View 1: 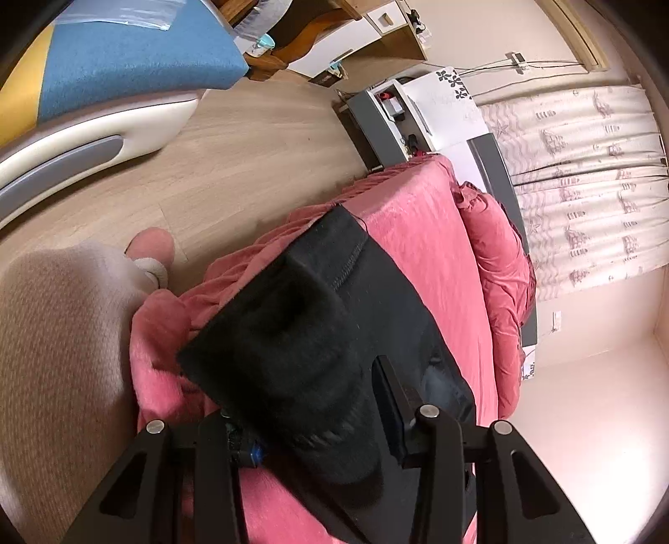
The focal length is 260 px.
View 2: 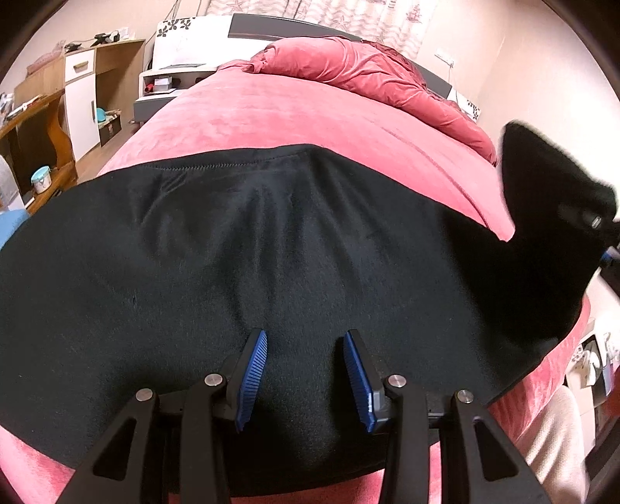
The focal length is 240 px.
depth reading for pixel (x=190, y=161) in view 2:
17.2 cm
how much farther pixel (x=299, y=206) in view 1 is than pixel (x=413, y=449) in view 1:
82.3 cm
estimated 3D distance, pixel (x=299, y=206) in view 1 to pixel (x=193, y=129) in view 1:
46.2 cm
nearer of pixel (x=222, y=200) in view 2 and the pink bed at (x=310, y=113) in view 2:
pixel (x=222, y=200) in view 2
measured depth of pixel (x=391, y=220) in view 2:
18.4 cm
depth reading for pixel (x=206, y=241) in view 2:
13.6 cm
